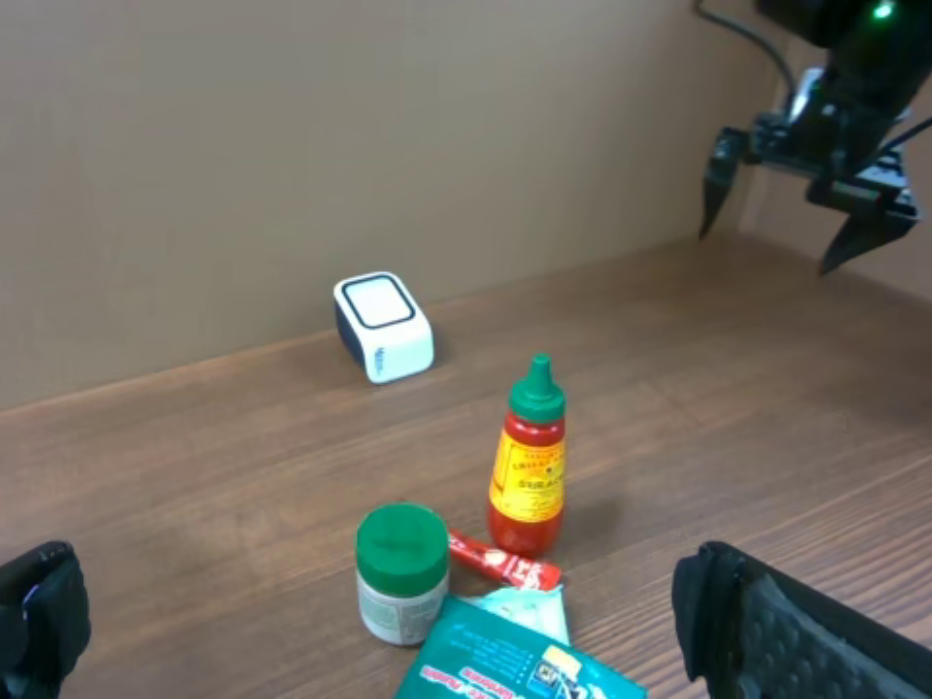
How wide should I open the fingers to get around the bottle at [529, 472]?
The span of the bottle at [529, 472] from edge to edge is 49 mm.
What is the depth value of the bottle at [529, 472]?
The bottle at [529, 472] is at a depth of 471 mm.
